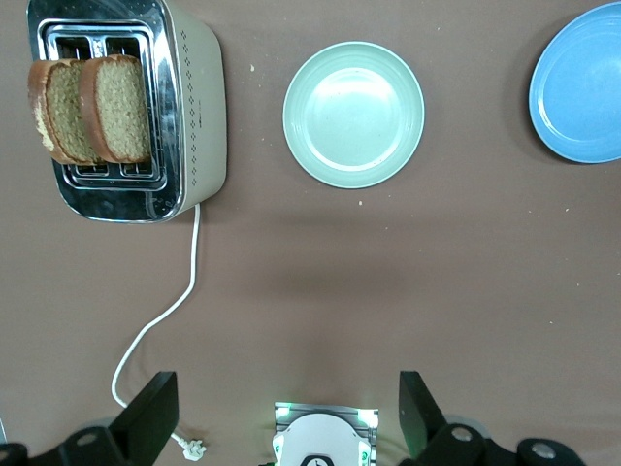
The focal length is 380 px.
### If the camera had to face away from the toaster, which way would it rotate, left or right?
Right

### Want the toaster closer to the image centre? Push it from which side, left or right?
Left

